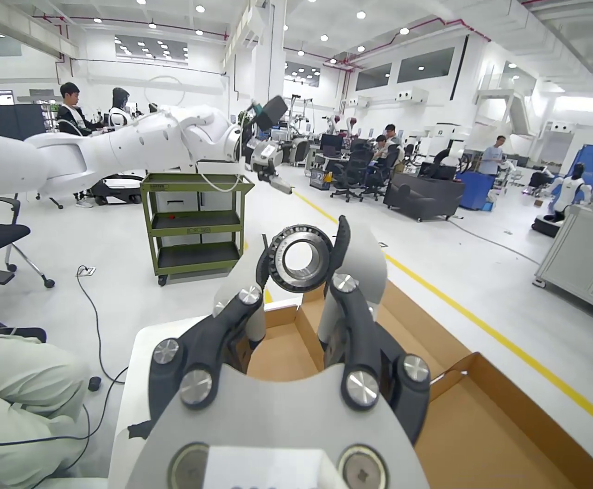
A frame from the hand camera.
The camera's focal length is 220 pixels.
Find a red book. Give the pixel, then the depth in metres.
not in this picture
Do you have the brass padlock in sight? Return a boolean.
false
